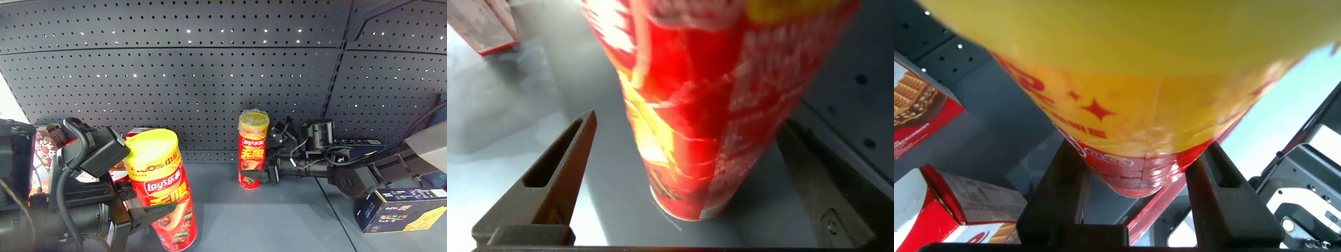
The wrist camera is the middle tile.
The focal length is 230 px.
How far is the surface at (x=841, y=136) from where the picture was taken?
12.9 cm
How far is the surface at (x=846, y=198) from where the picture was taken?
7.0 cm
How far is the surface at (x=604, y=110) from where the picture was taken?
23.8 cm
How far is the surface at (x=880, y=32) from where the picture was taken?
9.1 cm
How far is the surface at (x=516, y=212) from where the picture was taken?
6.6 cm
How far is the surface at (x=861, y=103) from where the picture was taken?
11.1 cm
